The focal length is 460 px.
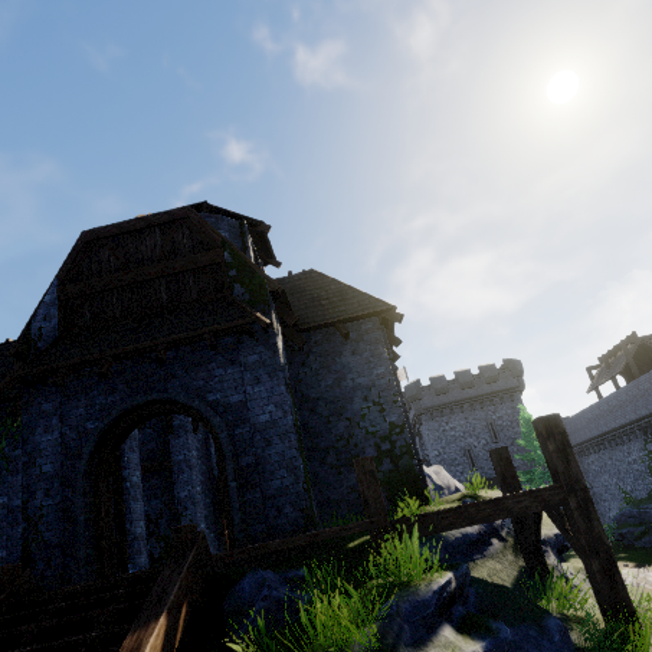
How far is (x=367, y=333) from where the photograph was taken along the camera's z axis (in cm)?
1418

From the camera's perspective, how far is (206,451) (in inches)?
835

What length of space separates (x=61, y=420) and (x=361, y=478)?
780 centimetres

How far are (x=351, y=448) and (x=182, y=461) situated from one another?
29.1ft

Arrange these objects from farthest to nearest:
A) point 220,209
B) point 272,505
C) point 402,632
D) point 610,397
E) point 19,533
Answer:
point 610,397 > point 220,209 > point 19,533 > point 272,505 > point 402,632

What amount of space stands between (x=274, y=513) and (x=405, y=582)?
4630 millimetres

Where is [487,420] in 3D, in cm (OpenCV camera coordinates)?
(1572, 944, 4406)

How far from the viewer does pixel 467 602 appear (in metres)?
5.93

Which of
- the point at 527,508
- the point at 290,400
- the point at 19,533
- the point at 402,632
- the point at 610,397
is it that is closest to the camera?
the point at 402,632

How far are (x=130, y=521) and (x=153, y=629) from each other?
27.7 feet

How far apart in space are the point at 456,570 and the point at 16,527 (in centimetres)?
1274

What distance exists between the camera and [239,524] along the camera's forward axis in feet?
29.9

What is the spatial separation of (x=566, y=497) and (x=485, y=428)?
39.8 m

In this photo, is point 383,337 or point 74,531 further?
point 383,337

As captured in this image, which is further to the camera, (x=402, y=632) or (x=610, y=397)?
(x=610, y=397)

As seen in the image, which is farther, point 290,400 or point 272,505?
point 290,400

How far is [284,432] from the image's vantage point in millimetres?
10063

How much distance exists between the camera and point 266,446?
997cm

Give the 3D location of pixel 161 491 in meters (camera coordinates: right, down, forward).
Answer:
(-6.70, 6.82, 18.13)

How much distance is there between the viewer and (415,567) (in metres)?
5.18

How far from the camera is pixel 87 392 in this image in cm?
1100

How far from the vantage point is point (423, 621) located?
4.69m

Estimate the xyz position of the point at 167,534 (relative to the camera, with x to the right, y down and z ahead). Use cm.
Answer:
(-627, 831, 1738)
